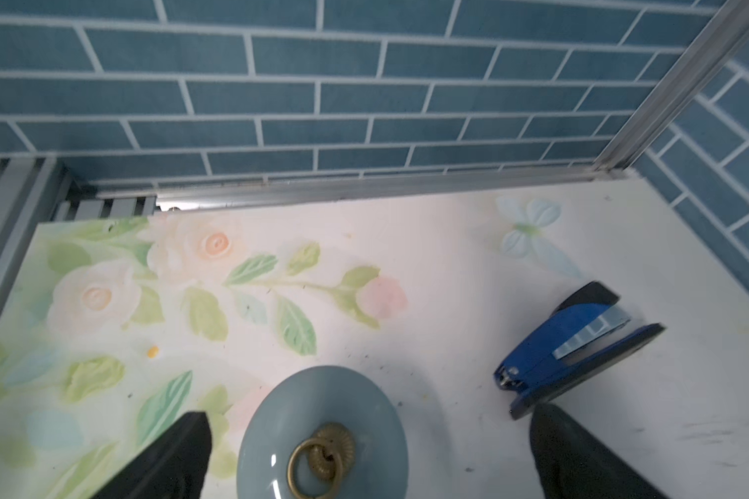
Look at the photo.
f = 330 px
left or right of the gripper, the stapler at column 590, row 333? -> right
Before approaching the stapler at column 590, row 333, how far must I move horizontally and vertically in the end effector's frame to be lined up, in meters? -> right 0.195, then down 0.115
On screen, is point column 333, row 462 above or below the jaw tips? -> below
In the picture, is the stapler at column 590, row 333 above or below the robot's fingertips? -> above
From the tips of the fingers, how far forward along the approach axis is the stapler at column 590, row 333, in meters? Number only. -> 0.156
